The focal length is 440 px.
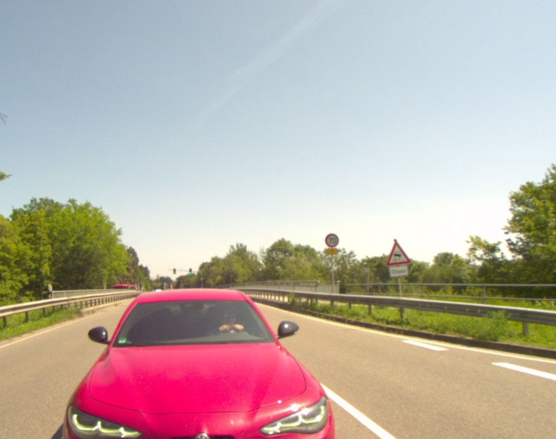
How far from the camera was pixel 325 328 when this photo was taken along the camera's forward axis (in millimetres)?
14934

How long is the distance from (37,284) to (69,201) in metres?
14.8

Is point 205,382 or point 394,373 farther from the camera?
point 394,373

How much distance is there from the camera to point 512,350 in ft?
31.7

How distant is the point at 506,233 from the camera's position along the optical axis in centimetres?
3594

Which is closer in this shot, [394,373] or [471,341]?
[394,373]

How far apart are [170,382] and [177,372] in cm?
22

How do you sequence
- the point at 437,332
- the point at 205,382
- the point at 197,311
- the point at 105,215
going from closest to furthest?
the point at 205,382, the point at 197,311, the point at 437,332, the point at 105,215

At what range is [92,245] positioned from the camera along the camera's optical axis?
58242 mm

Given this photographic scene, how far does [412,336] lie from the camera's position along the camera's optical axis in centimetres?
1218

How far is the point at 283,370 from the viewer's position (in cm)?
392

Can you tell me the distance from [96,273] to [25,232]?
11.6 m

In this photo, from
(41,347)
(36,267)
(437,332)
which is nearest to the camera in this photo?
(41,347)

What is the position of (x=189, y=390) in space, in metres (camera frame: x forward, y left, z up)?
(2.87, 0.62, -1.17)

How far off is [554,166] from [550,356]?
26.5 meters

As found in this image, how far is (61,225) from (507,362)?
196ft

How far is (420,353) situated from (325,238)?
951cm

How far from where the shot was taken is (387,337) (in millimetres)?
12662

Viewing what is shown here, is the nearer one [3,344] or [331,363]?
[331,363]

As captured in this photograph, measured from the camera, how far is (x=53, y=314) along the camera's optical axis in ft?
56.6

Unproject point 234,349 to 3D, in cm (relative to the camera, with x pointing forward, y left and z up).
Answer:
(404, 43, -122)

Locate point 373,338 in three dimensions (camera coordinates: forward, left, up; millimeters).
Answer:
(12600, -2498, -3312)

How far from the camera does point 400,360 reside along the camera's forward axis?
30.0ft
